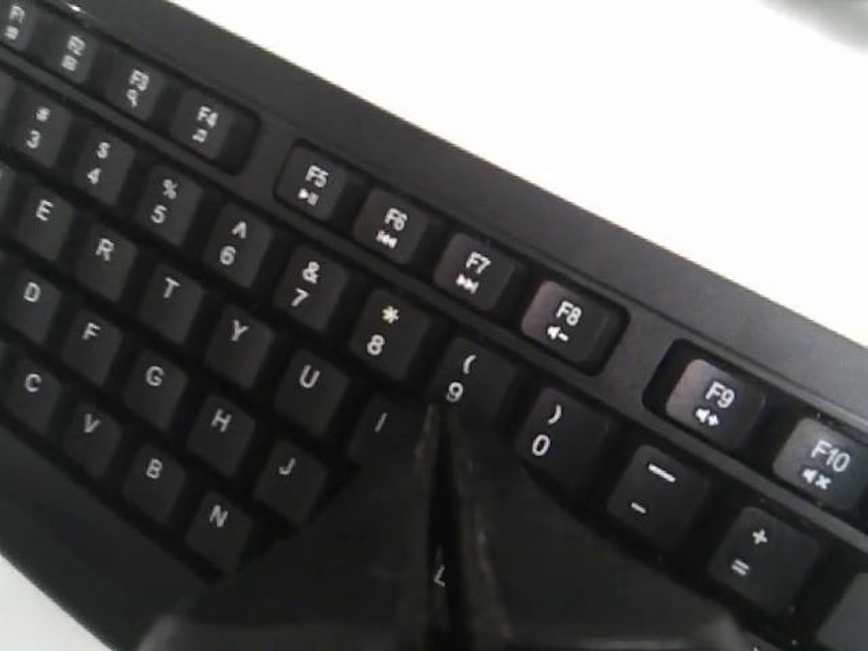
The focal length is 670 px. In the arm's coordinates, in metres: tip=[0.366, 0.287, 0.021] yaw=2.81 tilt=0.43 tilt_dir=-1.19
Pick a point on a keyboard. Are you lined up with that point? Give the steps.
Keyboard: at (248, 263)
Going straight down, the gripper lands at: (455, 468)
Error right in the image ≈ -0.047 m
Error up in the image ≈ 0.040 m
Image right, in the arm's axes = (cos(yaw), sin(yaw)) = (cos(2.81), sin(2.81)) = (-0.946, 0.326)
Image up, in the arm's axes = (-sin(yaw), cos(yaw)) = (-0.326, -0.946)
Move = error right * image right + error up * image up = -0.047 * (-0.946, 0.326) + 0.040 * (-0.326, -0.946) = (0.031, -0.053) m
Goal = tip + move = (0.366, 0.287) + (0.031, -0.053) = (0.397, 0.234) m
Distance to move = sqrt(0.031^2 + (-0.053)^2) = 0.061 m
Lined up (within 0.02 m)? 0.061 >= 0.02, so no
